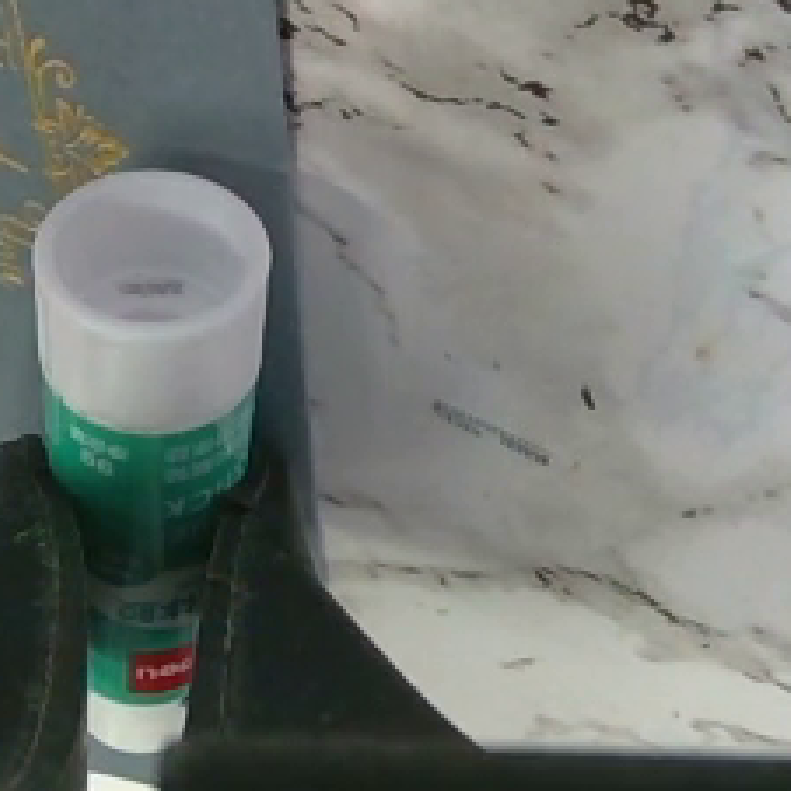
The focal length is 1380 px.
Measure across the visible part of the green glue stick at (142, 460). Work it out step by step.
Actual size ≈ 1.8 cm
Edges: (50, 460), (246, 460)
Apparent size = 246 - 50 = 196 px
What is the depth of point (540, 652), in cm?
15.4
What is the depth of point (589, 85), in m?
0.110
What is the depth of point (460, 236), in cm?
12.3
